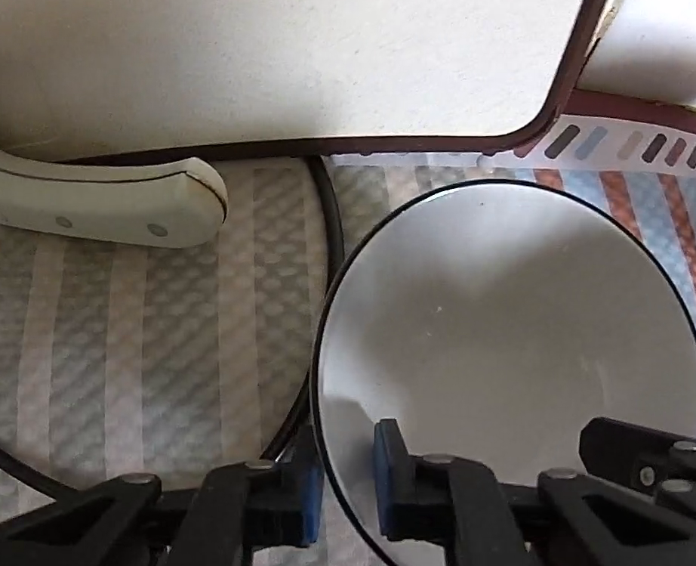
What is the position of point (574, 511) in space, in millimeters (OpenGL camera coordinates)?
(36, -36, -80)

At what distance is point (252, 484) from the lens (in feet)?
0.317

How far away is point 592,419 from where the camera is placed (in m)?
0.162

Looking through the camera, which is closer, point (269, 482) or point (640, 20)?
point (269, 482)

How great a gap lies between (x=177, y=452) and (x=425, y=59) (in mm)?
160

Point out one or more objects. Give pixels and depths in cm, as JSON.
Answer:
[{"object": "knife", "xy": [89, 202], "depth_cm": 18.6}]

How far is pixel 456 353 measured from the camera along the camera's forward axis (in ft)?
0.558

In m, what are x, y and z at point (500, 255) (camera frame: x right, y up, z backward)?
(0.046, 0.009, -0.167)

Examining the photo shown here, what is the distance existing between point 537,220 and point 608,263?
26 mm

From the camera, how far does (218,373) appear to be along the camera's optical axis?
0.188 meters

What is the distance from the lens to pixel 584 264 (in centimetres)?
16.5

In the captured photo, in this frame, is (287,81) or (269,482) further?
(287,81)

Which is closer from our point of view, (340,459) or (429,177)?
(340,459)

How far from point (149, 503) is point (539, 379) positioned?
0.412ft

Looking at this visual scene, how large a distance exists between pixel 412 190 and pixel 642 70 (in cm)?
15.3

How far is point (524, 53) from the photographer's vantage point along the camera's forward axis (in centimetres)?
18.9

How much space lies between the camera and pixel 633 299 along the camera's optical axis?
0.160 m

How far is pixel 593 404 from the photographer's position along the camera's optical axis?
16.3cm
